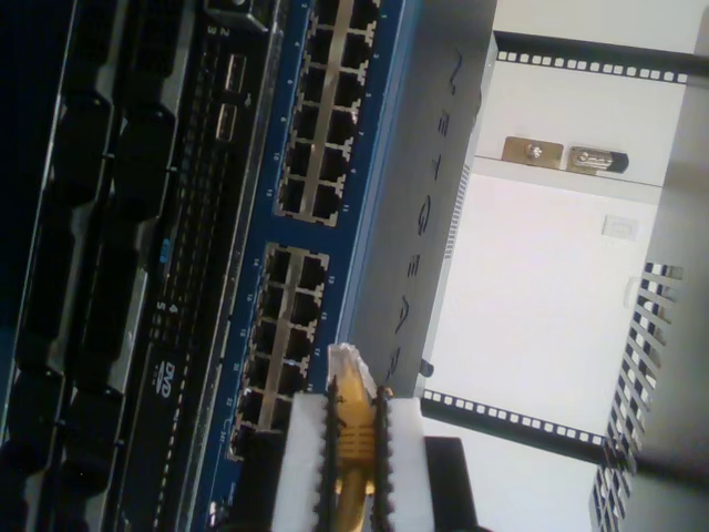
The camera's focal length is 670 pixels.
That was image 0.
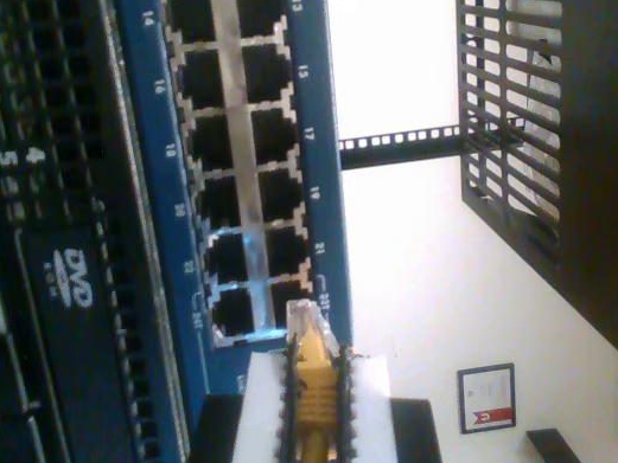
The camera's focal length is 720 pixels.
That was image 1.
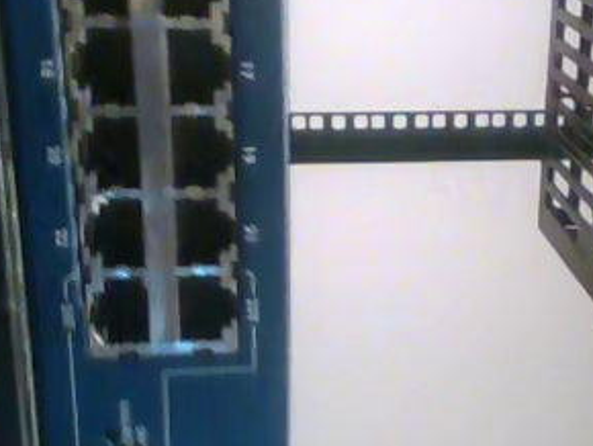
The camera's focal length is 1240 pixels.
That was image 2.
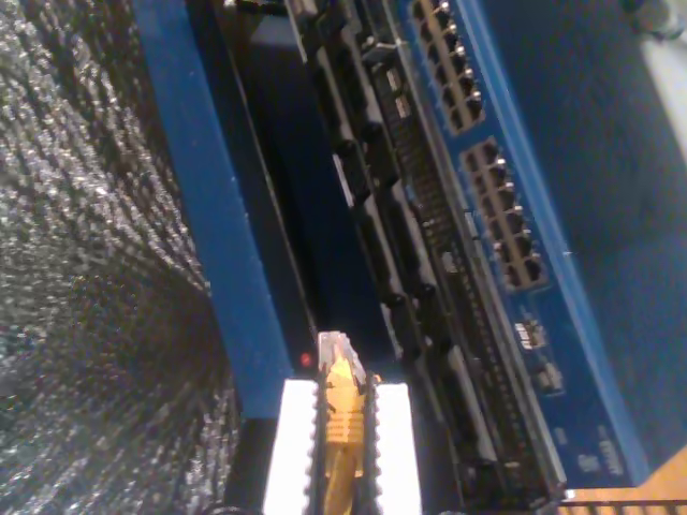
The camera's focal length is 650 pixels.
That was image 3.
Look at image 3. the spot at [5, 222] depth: 0.405 m
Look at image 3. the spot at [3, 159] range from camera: 0.413 m
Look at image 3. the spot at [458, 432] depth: 0.409 m
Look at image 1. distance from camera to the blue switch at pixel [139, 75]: 0.154 m
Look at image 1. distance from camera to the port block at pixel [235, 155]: 0.164 m
